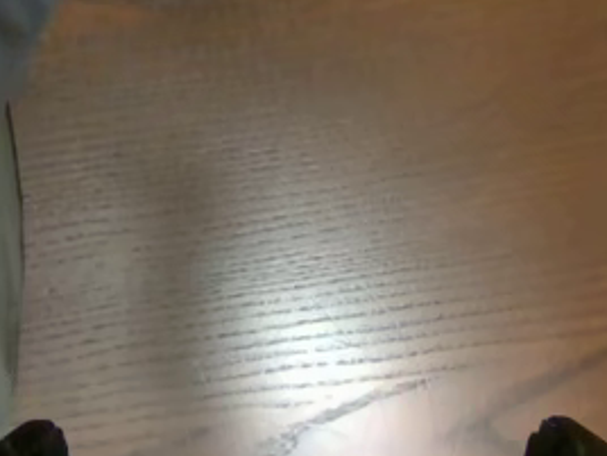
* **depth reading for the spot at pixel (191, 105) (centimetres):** 27.7
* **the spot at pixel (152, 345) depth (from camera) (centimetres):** 31.4
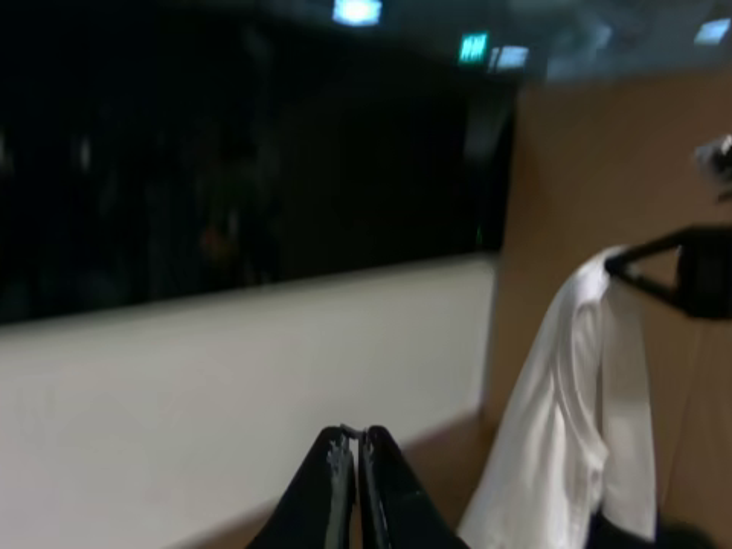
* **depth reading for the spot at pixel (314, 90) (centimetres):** 78.5
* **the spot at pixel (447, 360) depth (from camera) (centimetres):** 112.5
